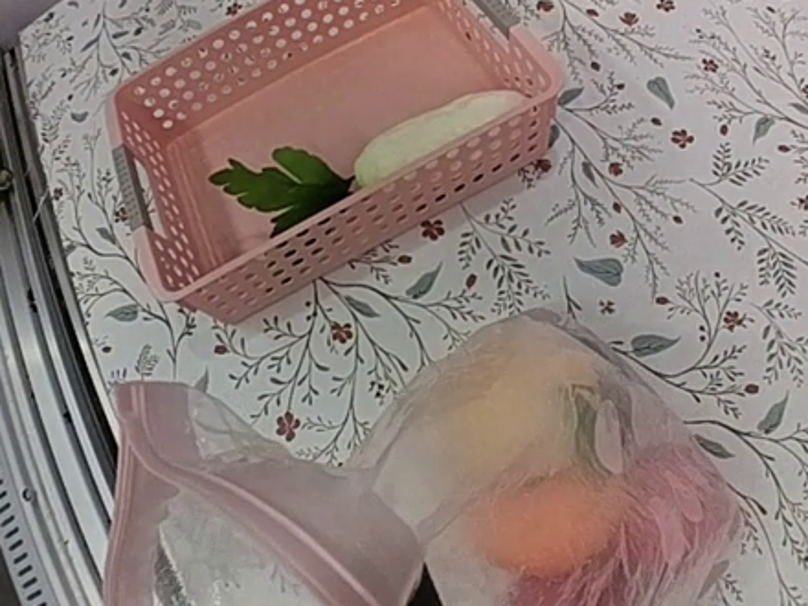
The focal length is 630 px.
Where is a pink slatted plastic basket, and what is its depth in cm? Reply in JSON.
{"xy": [373, 43], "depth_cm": 52.2}
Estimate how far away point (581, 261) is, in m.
0.405
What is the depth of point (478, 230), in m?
0.431
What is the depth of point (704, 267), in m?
0.382
